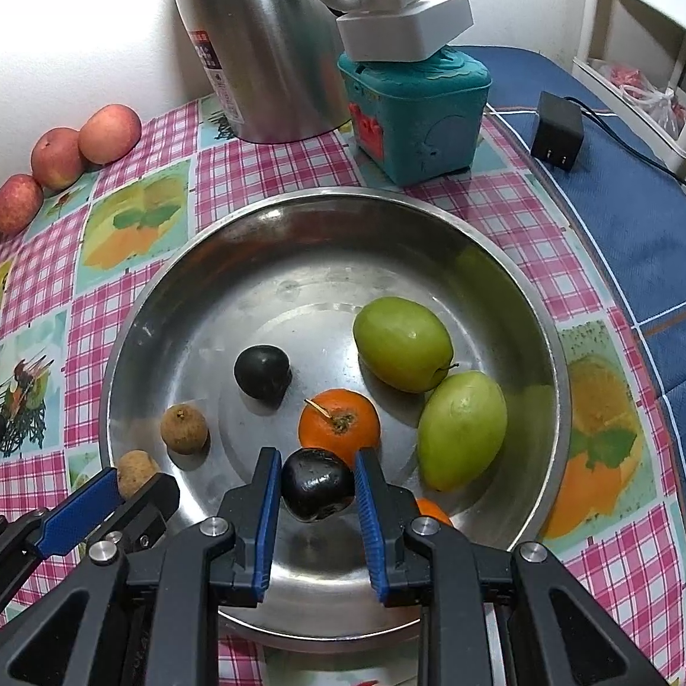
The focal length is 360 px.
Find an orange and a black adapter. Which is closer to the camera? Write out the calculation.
Orange: at (343, 424), depth ≈ 15.0 cm
Black adapter: at (560, 132), depth ≈ 18.1 cm
Compare the depths: 15.0 < 18.1
Answer: orange
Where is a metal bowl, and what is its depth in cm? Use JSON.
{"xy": [287, 272], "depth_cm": 21.3}
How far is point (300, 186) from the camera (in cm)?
23.9
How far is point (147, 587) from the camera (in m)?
0.06
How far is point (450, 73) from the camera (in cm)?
14.4
